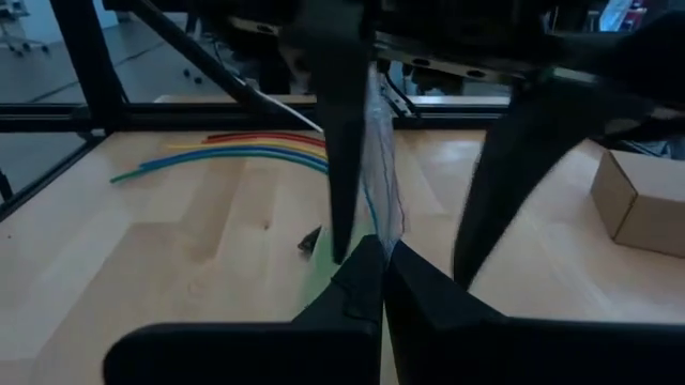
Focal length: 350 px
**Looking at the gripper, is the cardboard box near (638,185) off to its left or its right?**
right

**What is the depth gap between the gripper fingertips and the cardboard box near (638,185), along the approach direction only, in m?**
0.192 m

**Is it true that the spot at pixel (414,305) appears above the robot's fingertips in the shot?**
no

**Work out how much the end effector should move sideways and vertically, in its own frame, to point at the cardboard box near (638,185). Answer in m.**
right 0.246 m and down 0.044 m

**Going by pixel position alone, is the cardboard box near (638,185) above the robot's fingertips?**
yes

